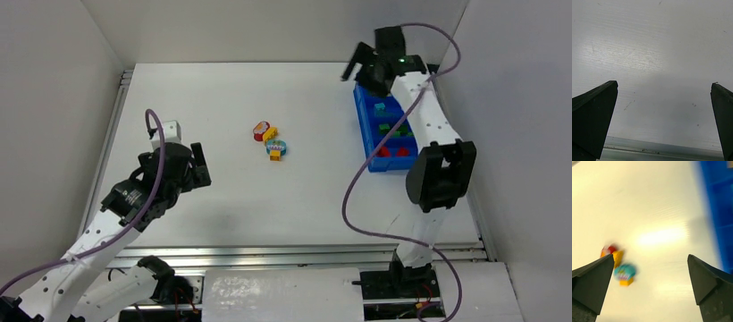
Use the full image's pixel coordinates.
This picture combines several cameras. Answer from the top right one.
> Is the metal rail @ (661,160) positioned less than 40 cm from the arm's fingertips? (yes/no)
Yes.
